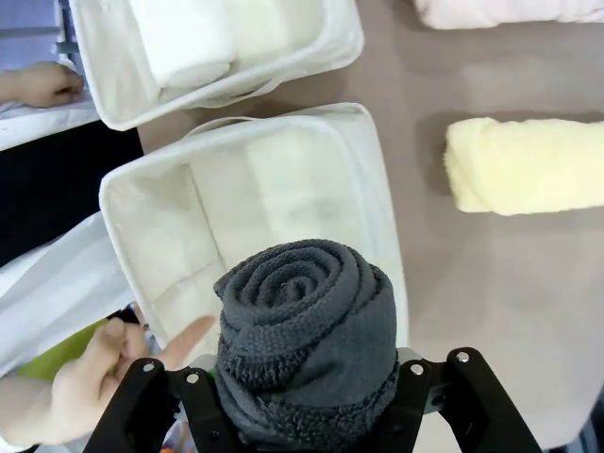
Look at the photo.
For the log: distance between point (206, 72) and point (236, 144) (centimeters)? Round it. 9
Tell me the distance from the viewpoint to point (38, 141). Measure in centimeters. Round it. 40
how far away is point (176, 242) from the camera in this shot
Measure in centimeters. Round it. 34
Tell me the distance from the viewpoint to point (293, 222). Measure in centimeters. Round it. 37
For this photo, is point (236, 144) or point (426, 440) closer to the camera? point (236, 144)
